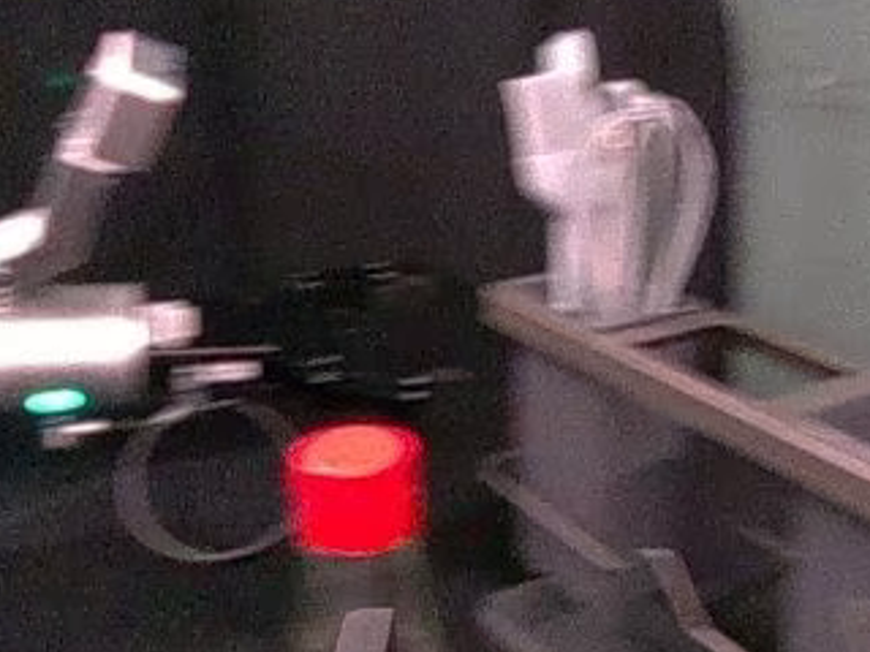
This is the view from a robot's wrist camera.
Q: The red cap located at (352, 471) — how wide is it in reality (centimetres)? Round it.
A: 3 centimetres
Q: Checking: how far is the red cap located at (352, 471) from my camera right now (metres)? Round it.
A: 0.26 metres
